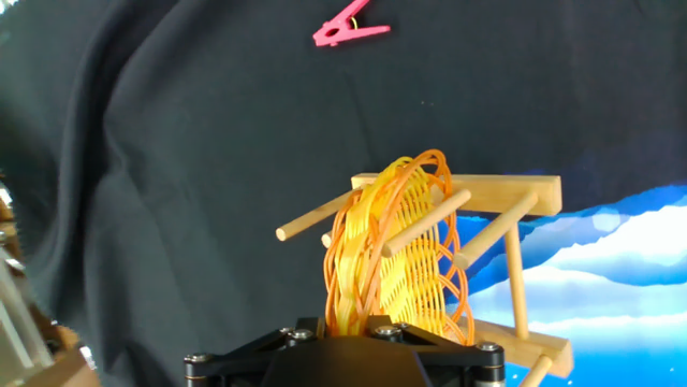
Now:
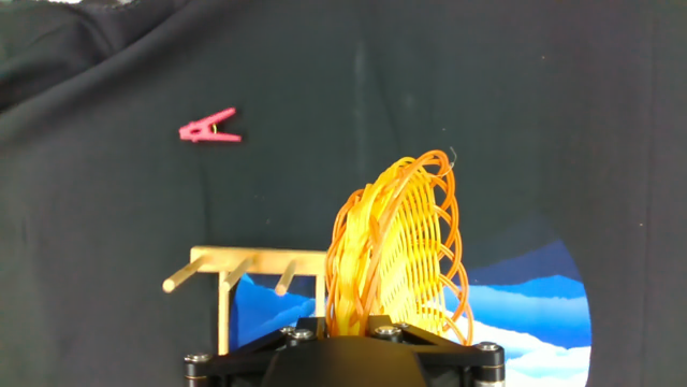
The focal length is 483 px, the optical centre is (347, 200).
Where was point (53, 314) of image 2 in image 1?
[230, 263]
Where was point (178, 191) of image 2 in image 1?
[327, 112]
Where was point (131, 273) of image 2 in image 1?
[296, 213]
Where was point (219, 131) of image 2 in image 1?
[361, 25]
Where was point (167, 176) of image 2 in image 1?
[311, 96]
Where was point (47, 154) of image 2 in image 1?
[182, 95]
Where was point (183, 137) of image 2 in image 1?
[319, 43]
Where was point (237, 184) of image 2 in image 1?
[395, 89]
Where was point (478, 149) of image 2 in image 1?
out of view
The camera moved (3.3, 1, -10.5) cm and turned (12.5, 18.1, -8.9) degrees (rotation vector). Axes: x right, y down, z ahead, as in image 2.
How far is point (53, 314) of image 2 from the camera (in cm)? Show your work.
Match in image 1: (230, 263)
Lens distortion: small
Corrected for the turn = (230, 263) rotated by (-12.5, -18.1, 8.9) degrees = (16, 357)
Disparity in y = 357 - 314 = 43 px
Pixels from centre = 357 - 200 = 157 px
Depth = (focal length * move down - pixels from centre * move ahead) / disparity = (483 * 1 - 157 * (-10.5)) / 43 = (483 - (-1648.5)) / 43 = 2131.5 / 43 = 49.6 cm
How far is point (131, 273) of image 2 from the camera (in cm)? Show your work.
Match in image 1: (296, 213)
Lens distortion: small
Corrected for the turn = (296, 213) rotated by (-12.5, -18.1, 8.9) degrees = (116, 305)
Disparity in y = 305 - 273 = 32 px
Pixels from centre = 305 - 200 = 105 px
Depth = (focal length * move down - pixels from centre * move ahead) / disparity = (483 * 1 - 105 * (-10.5)) / 32 = (483 - (-1102.5)) / 32 = 1585.5 / 32 = 49.5 cm
